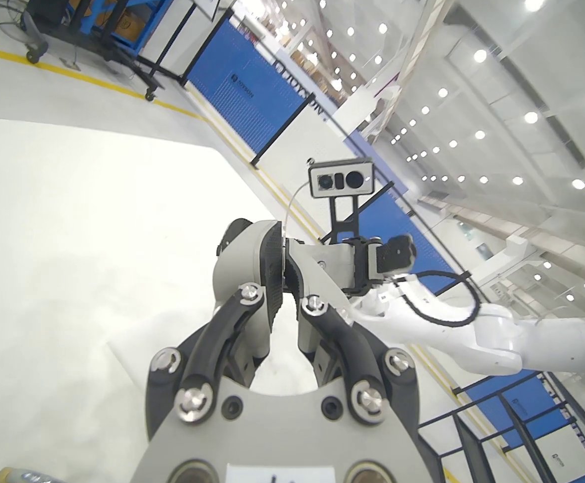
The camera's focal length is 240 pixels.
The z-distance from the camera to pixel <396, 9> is 372.5 centimetres.
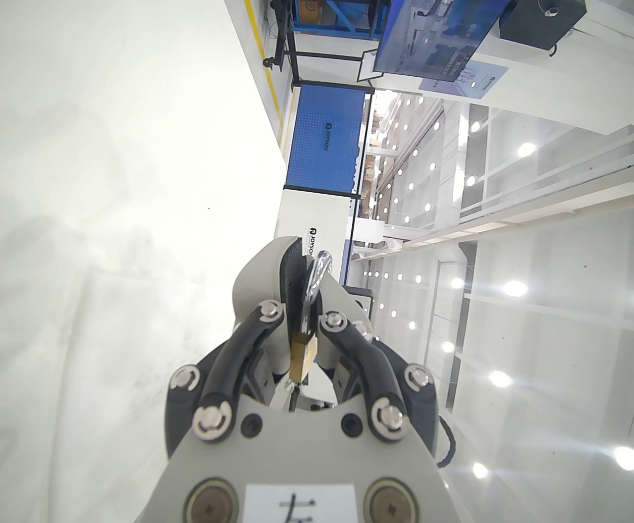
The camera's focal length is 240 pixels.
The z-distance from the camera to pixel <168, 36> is 17.2 centimetres.
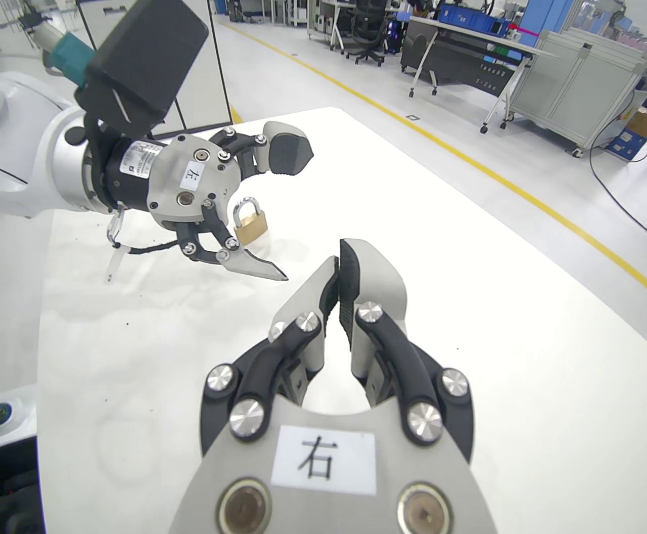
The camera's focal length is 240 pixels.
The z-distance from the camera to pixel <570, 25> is 190.2 centimetres.
